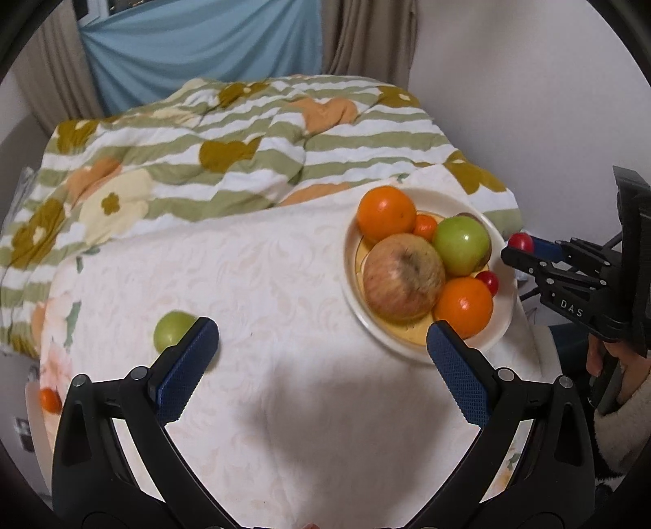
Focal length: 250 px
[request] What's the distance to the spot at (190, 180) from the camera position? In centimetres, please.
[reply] I'd estimate 57.7 cm.
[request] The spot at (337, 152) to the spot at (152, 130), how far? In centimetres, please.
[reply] Looks like 62.9 cm.
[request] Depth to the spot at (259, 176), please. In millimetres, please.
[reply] I'd estimate 501 mm.
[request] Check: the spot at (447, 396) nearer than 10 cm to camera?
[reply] no
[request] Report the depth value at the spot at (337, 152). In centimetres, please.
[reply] It's 66.2 cm away.
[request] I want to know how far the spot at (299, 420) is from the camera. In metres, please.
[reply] Around 0.175 m.
